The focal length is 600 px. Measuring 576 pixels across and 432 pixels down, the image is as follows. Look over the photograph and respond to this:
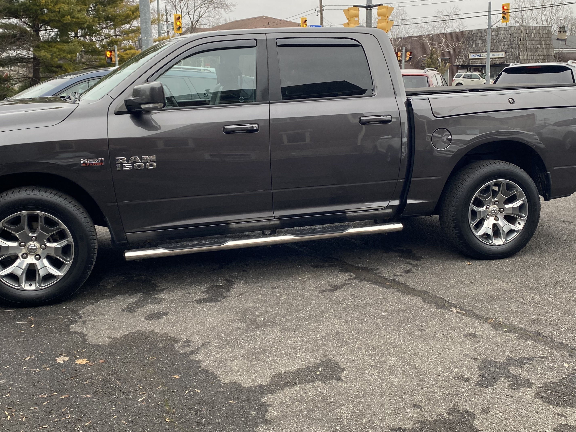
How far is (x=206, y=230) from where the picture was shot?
183 inches

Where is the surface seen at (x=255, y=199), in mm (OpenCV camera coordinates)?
(-256, -128, 4701)

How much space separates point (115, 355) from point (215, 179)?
1.54 meters

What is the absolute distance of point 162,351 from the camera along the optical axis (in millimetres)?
3636

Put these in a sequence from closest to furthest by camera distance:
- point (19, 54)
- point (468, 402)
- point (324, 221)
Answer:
point (468, 402) < point (324, 221) < point (19, 54)

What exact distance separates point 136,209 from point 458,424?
271 centimetres

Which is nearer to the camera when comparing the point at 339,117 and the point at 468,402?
the point at 468,402

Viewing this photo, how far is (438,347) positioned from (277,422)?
4.05 ft

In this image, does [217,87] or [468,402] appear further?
[217,87]

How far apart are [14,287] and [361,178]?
9.07ft

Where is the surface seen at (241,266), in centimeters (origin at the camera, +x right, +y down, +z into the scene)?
(-41, 45, 534)

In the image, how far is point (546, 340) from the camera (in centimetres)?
374

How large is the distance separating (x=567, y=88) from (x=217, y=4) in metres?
58.7

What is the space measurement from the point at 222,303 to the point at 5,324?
1478mm

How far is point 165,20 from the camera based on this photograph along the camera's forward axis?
54.2 meters

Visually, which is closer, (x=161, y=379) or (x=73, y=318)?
(x=161, y=379)

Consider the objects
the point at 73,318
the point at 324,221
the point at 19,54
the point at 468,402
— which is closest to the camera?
the point at 468,402

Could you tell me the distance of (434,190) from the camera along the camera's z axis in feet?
17.1

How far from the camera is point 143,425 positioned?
287 cm

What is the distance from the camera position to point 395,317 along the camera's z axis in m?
4.12

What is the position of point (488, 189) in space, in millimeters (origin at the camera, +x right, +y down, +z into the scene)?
(1758, -238, 5305)

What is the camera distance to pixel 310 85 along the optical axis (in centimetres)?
480

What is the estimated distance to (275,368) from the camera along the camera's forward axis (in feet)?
11.2
